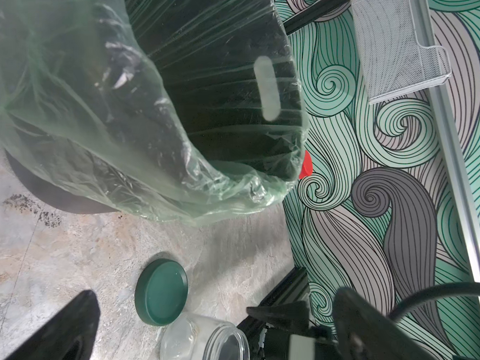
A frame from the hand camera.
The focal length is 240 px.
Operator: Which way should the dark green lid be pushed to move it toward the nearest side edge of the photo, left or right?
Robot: left
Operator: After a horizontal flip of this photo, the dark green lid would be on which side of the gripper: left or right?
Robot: right
